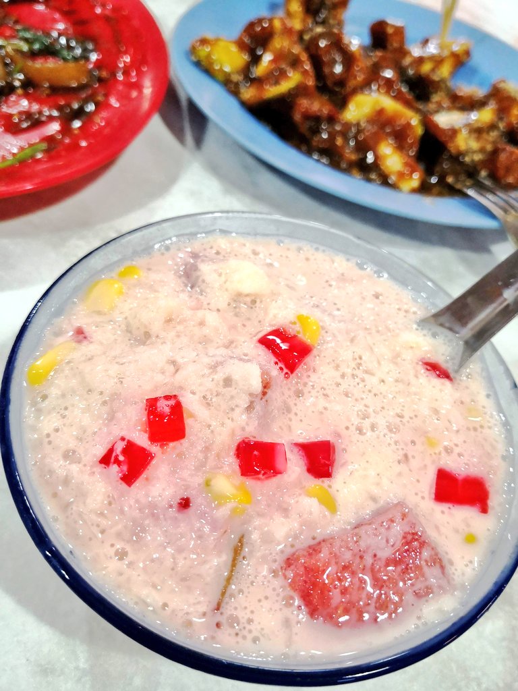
[request] With the gripper opened to 3 in, will the pink milky liquid fit between the fingers? Yes or no?
[reply] no
